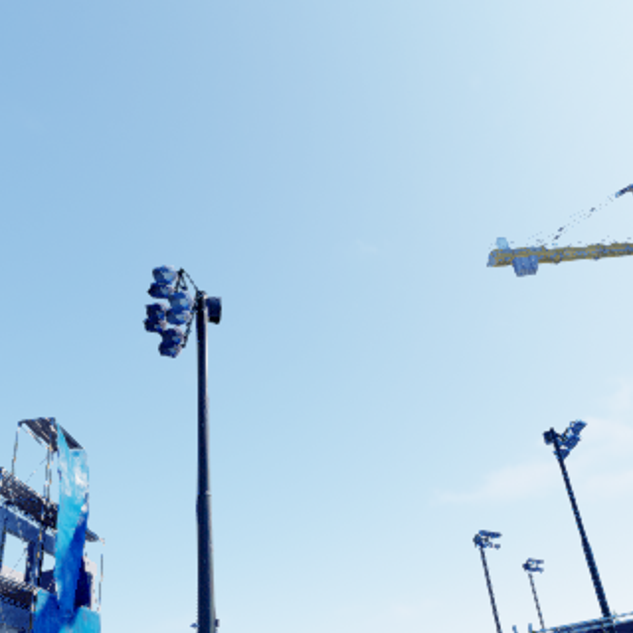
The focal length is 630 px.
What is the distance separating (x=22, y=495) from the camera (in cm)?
3082

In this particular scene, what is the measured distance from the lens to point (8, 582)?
27069 mm

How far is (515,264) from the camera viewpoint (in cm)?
7657

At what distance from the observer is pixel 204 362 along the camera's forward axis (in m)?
16.9

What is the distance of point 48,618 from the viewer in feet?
97.3

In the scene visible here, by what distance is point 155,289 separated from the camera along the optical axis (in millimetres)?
17454
